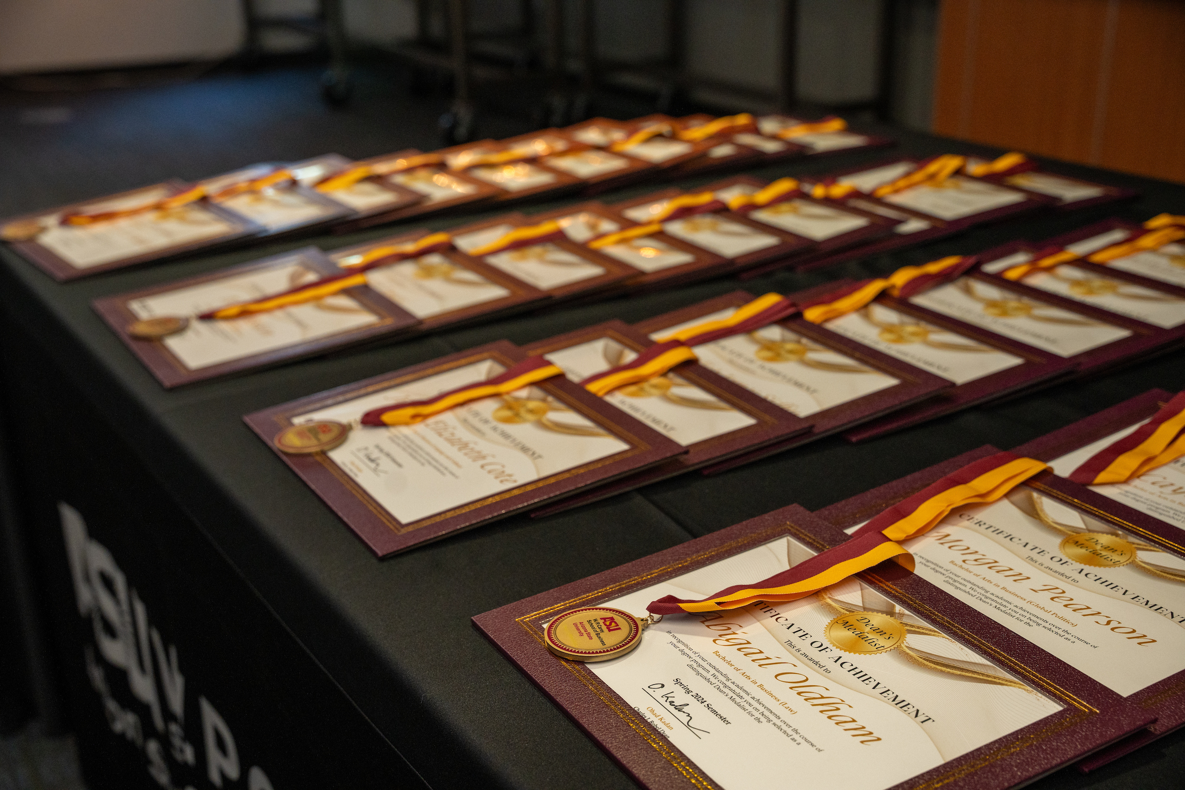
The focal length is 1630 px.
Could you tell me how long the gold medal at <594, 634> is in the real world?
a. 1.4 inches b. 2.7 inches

b. 2.7 inches

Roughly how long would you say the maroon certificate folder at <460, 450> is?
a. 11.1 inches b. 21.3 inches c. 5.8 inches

a. 11.1 inches

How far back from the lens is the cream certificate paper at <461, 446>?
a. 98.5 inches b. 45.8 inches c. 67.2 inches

b. 45.8 inches

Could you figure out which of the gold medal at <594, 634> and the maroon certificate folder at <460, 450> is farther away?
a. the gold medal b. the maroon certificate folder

b. the maroon certificate folder

